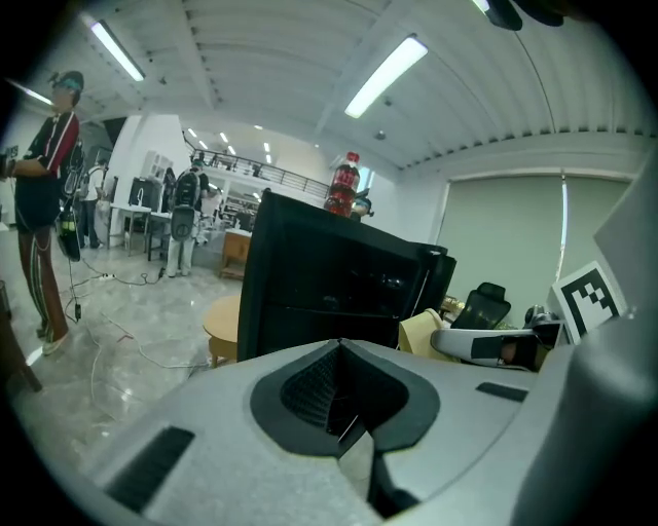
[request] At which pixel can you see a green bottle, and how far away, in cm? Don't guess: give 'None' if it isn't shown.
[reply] None
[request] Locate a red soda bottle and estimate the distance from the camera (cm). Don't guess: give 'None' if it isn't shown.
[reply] (344,186), 28.9cm
